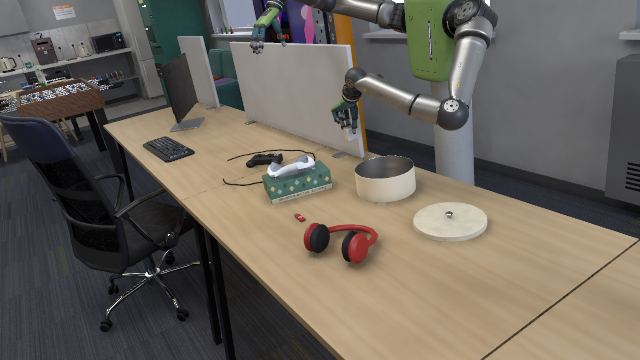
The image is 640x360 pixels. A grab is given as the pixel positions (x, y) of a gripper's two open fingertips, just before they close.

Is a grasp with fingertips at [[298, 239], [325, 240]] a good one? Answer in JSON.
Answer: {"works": true}

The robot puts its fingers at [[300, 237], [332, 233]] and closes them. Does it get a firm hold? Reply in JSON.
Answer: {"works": true}

